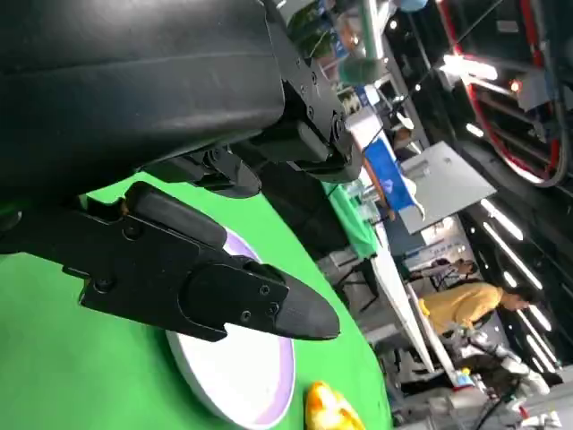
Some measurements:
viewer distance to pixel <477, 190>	1374 millimeters
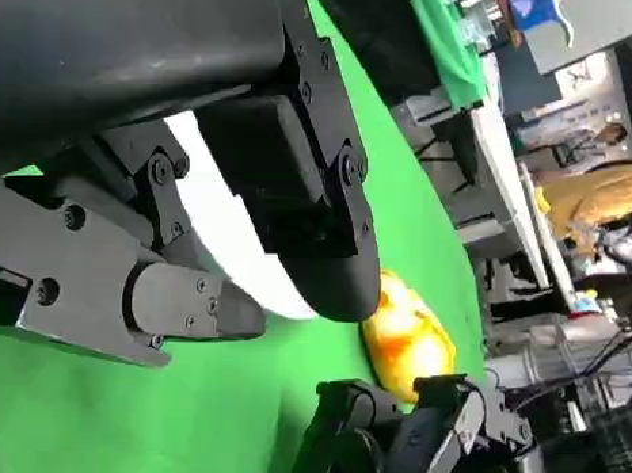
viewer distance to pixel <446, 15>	931 millimeters
